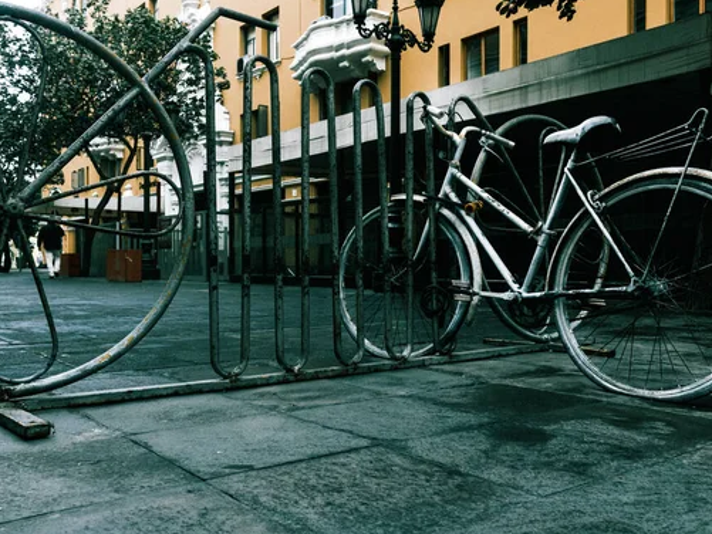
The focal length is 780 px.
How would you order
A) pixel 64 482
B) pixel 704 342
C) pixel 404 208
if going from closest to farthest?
pixel 64 482, pixel 404 208, pixel 704 342

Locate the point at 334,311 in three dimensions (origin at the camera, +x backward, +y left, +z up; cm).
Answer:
(-403, 11, -23)

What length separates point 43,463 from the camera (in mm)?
2315

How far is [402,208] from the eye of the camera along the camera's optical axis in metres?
4.56

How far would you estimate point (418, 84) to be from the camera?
72.7 feet

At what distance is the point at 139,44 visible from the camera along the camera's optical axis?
81.4 ft

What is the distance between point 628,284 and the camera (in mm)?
3364

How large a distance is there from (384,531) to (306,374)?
213cm

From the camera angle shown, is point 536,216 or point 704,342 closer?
point 536,216

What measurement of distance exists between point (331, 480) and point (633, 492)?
81 centimetres

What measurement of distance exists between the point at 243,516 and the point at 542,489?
0.80 metres

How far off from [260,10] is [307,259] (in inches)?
1037

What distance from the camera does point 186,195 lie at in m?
3.43

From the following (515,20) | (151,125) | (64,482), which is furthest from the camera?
(151,125)

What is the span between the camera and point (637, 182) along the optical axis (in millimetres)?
3338

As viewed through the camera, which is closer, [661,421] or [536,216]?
[661,421]

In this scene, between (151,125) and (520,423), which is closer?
(520,423)

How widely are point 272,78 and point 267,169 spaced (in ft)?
48.9

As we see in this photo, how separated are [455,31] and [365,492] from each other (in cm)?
2054

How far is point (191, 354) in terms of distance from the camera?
517 centimetres

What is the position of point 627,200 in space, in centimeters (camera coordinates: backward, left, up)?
(-350, -122, 30)

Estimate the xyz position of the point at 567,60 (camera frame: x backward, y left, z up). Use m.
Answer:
(-10.38, -2.83, 2.76)

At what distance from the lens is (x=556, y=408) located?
3154 millimetres
